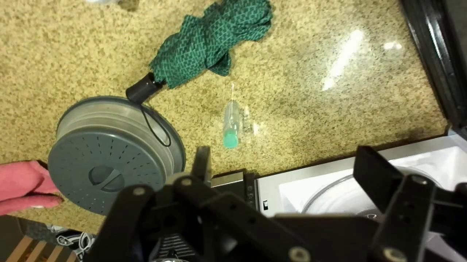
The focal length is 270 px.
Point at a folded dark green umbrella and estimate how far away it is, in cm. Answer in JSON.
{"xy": [211, 40], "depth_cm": 38.6}
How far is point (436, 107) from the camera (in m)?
0.504
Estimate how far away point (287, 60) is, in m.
0.460
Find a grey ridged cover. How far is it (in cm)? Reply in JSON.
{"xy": [106, 167], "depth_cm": 48.9}
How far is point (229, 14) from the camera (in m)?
0.373
